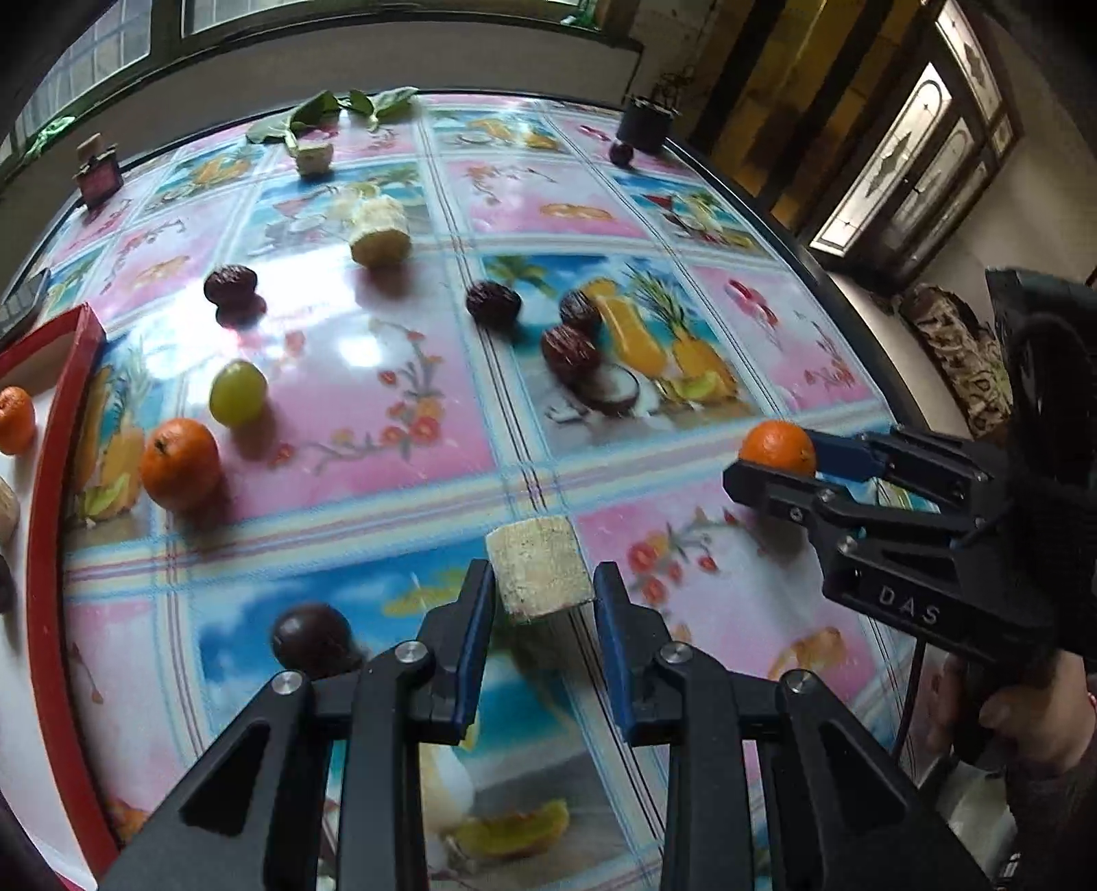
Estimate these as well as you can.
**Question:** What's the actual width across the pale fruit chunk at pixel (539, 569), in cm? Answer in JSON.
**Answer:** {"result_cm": 2.4}

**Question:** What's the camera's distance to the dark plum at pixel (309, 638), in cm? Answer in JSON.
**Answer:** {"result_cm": 9.4}

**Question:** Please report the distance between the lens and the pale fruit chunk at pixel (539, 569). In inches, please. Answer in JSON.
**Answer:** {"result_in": 4.2}

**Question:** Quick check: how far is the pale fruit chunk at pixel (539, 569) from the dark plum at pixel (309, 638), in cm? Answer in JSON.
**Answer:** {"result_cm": 6.6}

